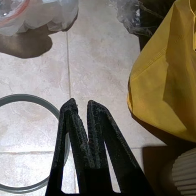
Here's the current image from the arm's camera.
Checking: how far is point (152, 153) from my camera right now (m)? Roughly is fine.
0.73

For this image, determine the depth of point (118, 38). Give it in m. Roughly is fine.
0.84

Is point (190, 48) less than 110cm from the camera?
Yes.

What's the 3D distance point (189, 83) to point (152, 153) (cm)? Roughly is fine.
24

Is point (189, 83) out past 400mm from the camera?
Yes.

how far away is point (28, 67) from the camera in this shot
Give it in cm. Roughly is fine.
76

